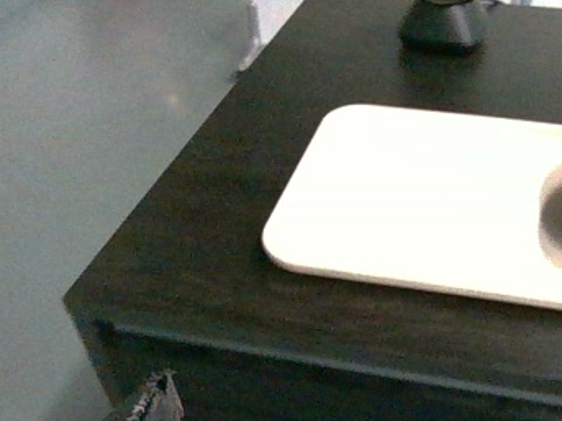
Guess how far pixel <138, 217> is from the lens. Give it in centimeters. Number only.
52.5

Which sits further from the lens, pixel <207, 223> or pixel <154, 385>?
pixel <207, 223>

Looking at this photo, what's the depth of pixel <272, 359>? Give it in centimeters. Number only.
42.5

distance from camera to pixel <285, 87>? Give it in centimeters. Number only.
67.7

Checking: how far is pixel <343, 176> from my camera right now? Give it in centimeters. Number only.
53.8

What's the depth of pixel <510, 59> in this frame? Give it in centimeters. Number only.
69.1

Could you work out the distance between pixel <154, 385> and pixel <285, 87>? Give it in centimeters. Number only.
59.8

